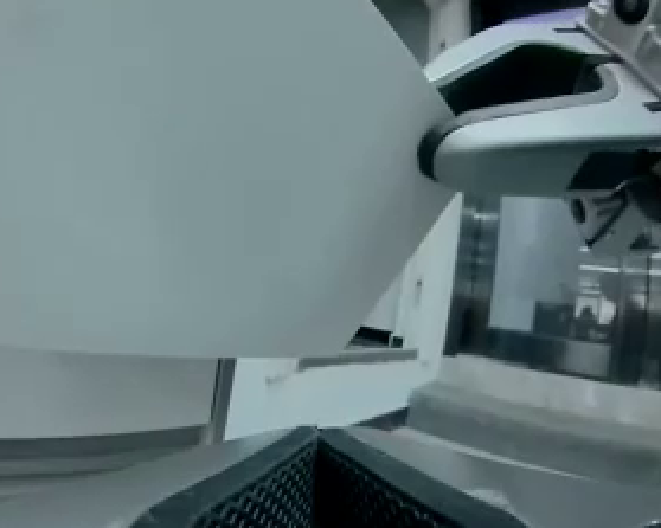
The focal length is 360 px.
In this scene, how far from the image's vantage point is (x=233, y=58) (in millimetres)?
78

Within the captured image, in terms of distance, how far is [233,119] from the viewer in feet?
0.284

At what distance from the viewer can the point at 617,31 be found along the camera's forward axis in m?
0.131

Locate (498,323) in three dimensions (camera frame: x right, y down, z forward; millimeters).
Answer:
(843, 300, 1710)

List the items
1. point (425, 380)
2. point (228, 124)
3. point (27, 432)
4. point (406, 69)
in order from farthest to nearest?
point (425, 380)
point (27, 432)
point (406, 69)
point (228, 124)

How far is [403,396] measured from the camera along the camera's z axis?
1458mm

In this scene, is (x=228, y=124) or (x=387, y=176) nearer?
(x=228, y=124)

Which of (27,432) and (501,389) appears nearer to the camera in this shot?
(27,432)

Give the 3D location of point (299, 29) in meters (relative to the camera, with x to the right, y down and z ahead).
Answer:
(-0.008, -0.063, 0.085)

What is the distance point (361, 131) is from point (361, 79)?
0.054 feet

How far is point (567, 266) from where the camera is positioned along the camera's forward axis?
1595mm

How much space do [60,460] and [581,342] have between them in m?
1.921

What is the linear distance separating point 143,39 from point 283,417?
957mm

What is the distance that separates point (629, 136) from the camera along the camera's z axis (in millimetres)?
115

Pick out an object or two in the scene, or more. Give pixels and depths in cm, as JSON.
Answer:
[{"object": "white panel", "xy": [88, 53], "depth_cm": 5.7}]

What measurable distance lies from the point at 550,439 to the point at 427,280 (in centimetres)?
85.8

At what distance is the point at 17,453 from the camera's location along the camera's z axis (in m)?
0.142

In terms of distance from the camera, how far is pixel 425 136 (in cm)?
12.7
